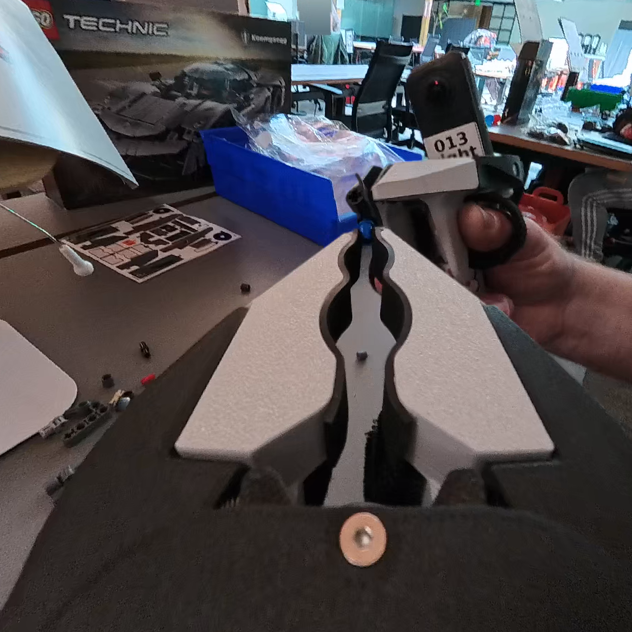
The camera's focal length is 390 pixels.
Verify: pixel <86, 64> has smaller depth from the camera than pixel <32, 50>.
no

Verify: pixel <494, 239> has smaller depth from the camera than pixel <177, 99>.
yes

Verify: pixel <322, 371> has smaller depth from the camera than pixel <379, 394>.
yes

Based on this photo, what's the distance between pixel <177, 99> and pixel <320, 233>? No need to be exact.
31 cm

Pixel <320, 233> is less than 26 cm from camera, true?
no

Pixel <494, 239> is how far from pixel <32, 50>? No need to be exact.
37 cm

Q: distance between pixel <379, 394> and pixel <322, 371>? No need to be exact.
26 cm

